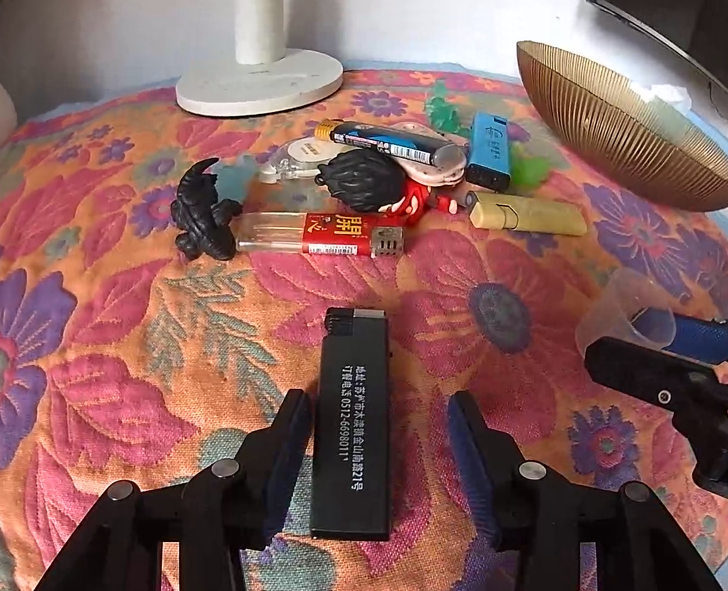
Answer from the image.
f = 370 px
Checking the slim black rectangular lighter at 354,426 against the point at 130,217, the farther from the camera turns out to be the point at 130,217.
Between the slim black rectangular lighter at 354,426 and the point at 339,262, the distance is 7.6 cm.
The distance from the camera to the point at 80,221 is 16.4 cm.
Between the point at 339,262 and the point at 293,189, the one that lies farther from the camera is the point at 293,189.
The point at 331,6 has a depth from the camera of 31.7 cm.
